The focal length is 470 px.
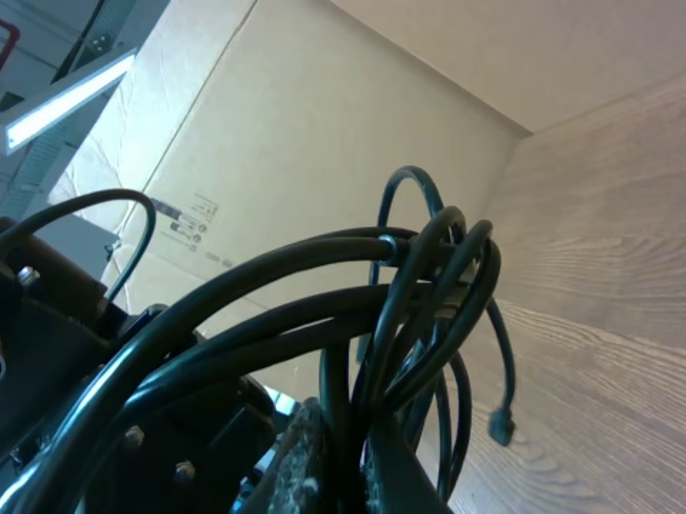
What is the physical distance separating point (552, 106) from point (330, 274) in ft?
1.796

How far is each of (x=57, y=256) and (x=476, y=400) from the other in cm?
65.3

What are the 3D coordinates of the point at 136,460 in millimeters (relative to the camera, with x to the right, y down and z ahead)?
(-64, 63, 146)

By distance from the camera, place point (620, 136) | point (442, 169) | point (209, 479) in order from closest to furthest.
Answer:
point (209, 479)
point (620, 136)
point (442, 169)

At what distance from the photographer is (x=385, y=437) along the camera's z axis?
75mm

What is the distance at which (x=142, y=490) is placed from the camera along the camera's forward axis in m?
0.145

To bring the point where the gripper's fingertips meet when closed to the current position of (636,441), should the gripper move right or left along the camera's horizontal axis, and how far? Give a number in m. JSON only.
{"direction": "right", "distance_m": 0.279}

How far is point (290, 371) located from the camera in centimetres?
101.0

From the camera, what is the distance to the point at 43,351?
0.154 meters

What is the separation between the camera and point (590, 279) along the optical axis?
60.1 cm

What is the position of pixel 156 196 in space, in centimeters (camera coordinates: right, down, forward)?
(-37.7, -12.3, 95.4)

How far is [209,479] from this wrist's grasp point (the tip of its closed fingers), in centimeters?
8.8

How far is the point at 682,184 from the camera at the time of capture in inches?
20.68

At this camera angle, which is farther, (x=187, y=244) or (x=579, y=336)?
(x=187, y=244)

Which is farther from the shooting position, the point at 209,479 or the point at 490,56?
the point at 490,56

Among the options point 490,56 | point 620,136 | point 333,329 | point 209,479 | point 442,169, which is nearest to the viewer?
point 333,329

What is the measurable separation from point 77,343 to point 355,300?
0.118m

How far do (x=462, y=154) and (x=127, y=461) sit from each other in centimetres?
100.5

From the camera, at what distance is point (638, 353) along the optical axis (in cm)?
47.7

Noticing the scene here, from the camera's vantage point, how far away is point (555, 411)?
552 millimetres

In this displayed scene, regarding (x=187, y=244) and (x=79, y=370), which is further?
(x=187, y=244)

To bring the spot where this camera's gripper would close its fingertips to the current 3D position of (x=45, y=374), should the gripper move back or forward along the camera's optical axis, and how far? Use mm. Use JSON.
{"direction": "forward", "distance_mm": 59}

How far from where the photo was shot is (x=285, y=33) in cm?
98.2

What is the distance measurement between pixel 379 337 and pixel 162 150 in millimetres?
967

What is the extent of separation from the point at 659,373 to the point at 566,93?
1.758 ft

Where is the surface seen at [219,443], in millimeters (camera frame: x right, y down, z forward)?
(-43, 65, 163)

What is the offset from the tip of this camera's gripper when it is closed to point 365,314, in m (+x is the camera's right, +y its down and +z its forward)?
(0.001, -0.022, 0.002)
